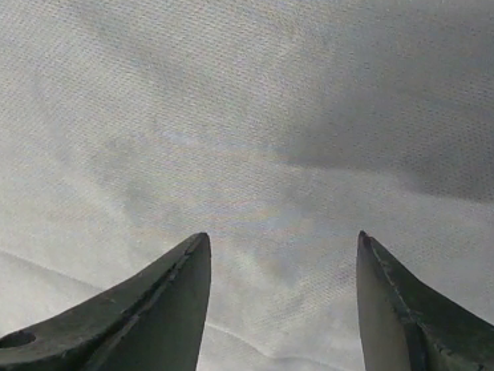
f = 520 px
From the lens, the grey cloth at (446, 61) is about 14cm away.
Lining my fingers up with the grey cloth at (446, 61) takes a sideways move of 5cm right.
